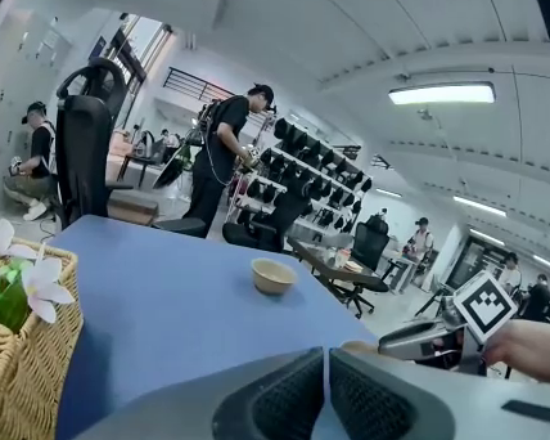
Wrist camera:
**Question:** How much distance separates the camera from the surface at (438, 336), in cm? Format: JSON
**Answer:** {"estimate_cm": 15.9}

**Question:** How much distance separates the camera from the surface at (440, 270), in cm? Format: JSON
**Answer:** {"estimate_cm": 362.3}

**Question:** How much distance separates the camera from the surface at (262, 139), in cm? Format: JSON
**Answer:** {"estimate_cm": 292.3}

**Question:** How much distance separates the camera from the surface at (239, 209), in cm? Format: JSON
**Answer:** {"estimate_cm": 262.5}

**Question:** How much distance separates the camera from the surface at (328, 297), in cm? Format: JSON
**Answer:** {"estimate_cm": 52.3}

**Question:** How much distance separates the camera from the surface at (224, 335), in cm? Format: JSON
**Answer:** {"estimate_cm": 27.5}

